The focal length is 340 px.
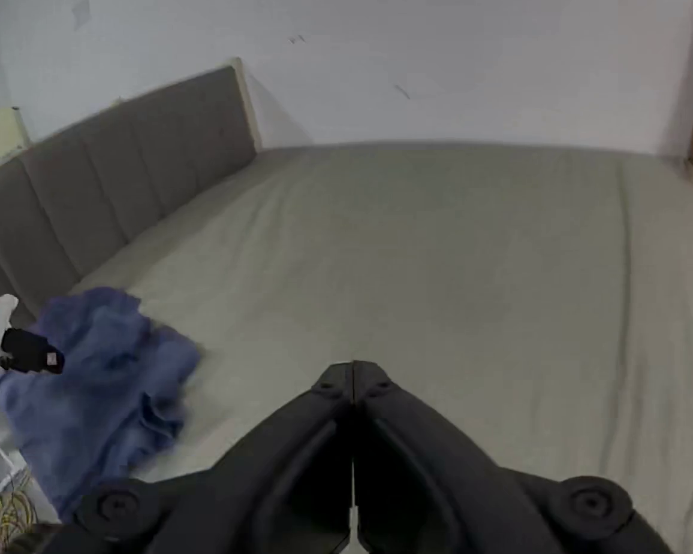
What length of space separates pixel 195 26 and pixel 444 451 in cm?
148.0

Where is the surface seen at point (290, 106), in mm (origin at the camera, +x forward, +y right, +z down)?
(1088, -202, -596)

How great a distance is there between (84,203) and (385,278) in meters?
0.74

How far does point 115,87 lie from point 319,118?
49.22 inches

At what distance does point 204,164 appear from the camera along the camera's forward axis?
992 millimetres

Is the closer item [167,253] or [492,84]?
[167,253]

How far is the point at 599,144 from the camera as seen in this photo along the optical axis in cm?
75.6

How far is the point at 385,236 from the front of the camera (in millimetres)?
611

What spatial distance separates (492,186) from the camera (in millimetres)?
685

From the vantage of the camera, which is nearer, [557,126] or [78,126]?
[78,126]

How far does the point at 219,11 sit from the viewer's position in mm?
916

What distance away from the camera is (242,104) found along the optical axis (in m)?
1.09

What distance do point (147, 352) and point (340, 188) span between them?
0.56 meters

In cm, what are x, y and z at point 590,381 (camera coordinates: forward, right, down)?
(30.9, 26.9, 12.7)

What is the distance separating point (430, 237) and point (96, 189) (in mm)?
796

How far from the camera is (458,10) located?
68.6 cm

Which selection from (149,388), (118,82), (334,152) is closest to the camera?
(149,388)

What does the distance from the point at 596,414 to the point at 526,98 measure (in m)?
0.84

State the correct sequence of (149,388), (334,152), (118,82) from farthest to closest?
1. (118,82)
2. (334,152)
3. (149,388)

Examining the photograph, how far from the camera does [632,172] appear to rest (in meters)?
0.63

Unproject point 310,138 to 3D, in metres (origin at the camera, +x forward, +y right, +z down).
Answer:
(1.143, -0.132, -0.495)

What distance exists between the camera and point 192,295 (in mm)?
570

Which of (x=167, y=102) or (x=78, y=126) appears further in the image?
(x=167, y=102)
